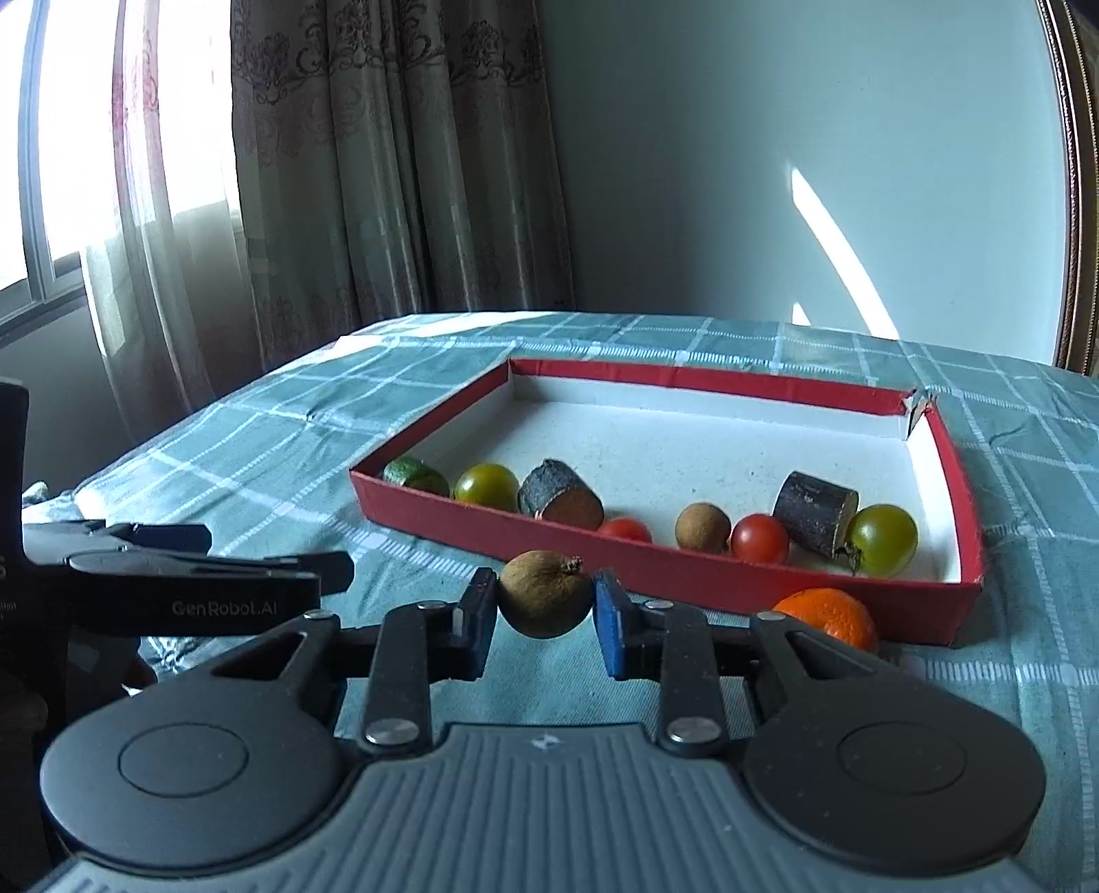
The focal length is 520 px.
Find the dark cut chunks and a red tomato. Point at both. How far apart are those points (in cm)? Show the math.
Dark cut chunks: pixel (562, 484), depth ≈ 23.7 cm
Red tomato: pixel (624, 529), depth ≈ 21.9 cm
Offset across the image ≈ 3.2 cm
Depth offset = 23.7 - 21.9 = 1.8 cm
Straight-line distance = √(offset across the image² + depth offset²) = √(3.2² + 1.8²) = 3.7 cm
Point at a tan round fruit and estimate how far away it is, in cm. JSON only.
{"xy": [703, 527], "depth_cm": 22.0}
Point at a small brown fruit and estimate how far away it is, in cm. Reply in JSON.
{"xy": [545, 595], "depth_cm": 11.6}
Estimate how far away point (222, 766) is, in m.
0.043
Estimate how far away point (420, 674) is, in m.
0.069
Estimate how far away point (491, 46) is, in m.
0.964
